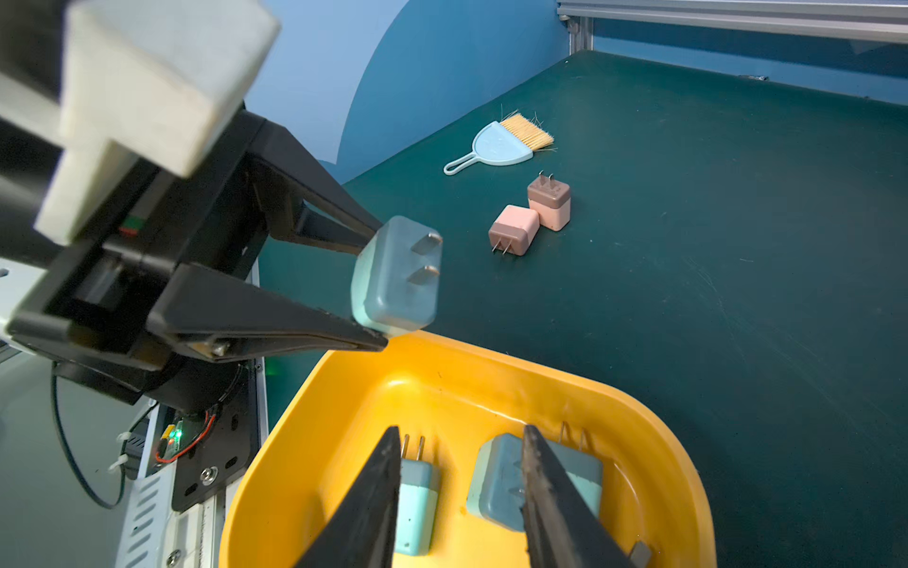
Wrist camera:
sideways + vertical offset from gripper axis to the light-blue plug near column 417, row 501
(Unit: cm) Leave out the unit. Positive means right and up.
[-2.4, -12.6]
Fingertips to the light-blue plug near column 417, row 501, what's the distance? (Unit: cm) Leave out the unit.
14.1
